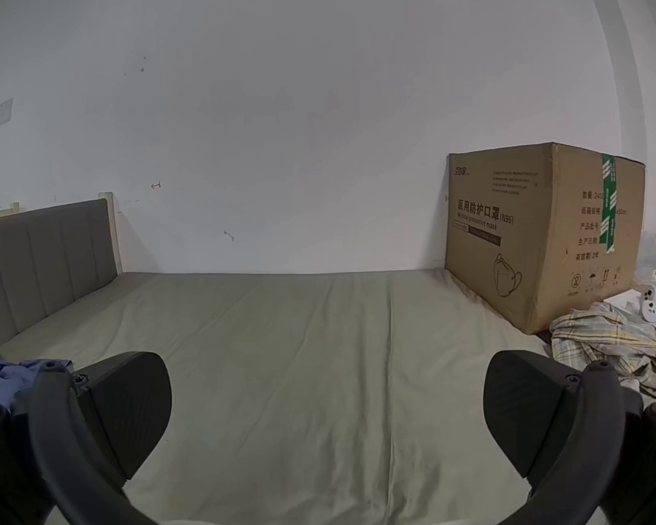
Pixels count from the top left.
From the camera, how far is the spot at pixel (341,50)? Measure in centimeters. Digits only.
90.5
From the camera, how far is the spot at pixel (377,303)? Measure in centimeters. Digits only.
87.8
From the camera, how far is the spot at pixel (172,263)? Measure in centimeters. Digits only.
114.0
